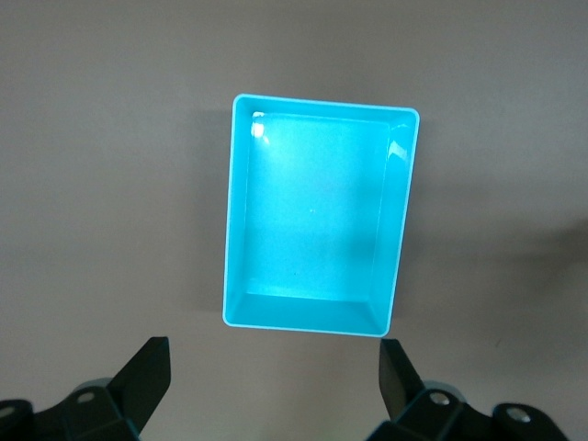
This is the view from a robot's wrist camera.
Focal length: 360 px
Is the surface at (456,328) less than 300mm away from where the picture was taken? no
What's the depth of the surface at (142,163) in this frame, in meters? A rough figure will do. The surface at (142,163) sits about 0.56m away.
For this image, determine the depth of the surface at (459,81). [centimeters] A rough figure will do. It's 54cm away.
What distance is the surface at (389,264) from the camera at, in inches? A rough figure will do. About 21in from the camera.
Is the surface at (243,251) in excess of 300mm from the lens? yes
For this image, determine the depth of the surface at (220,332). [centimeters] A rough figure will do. That's 62cm.
